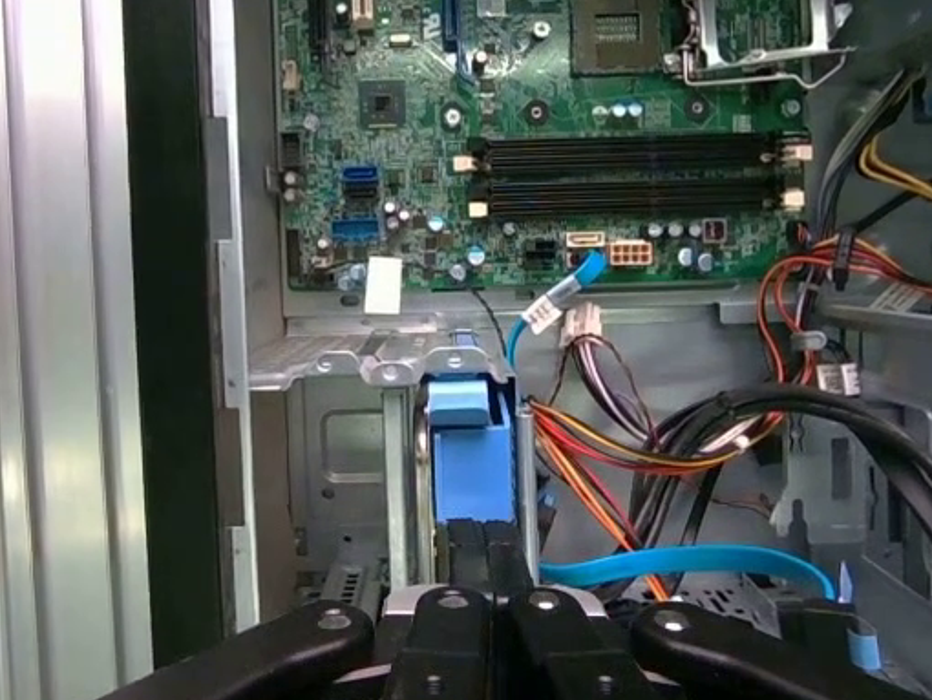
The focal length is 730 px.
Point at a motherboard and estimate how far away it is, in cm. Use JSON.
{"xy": [545, 70], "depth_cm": 33.8}
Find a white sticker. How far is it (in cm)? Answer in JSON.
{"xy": [384, 287], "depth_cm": 28.4}
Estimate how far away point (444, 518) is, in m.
0.201
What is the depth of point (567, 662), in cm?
9.3
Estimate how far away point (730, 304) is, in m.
0.345
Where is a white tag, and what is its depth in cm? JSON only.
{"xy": [541, 309], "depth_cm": 29.3}
